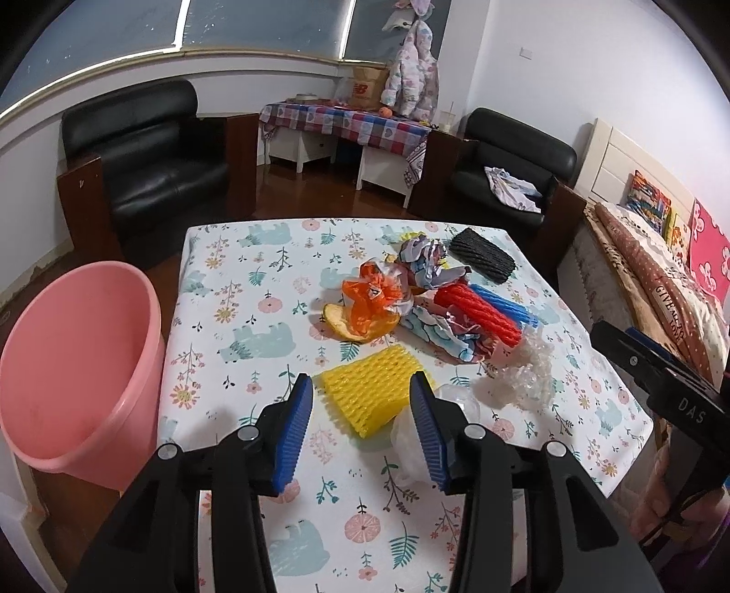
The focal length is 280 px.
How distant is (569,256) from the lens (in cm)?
115.1

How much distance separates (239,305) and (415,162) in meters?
1.464

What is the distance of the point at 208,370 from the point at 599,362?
0.451 metres

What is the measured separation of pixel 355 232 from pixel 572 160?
190.4 cm

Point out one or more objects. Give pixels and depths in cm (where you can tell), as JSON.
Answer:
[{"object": "orange wrapper", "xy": [370, 297], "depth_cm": 23.6}, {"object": "pink bucket", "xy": [78, 365]}, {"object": "small checked table", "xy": [347, 123], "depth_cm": 148.3}, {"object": "yellow foam net", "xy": [372, 395]}, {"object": "bed", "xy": [662, 292]}, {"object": "floral tablecloth", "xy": [256, 292], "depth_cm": 27.0}]

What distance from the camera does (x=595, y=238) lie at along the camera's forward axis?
852 mm

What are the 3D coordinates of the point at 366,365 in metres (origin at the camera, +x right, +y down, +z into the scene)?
(0.002, 0.044, 0.220)

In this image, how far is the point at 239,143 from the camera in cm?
98.3

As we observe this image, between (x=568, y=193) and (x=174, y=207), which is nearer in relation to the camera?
(x=174, y=207)

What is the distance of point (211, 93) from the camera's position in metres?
1.208

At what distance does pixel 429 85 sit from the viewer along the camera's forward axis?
57.73 inches

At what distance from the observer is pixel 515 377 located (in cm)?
20.8

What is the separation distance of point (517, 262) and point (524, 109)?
1881 millimetres

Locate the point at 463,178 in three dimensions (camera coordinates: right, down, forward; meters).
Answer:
(0.536, -0.705, 1.322)

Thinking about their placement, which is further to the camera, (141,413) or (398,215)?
(398,215)

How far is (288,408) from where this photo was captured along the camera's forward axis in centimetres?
9.2

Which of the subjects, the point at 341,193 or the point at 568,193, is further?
the point at 341,193

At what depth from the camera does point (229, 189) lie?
1.092 metres
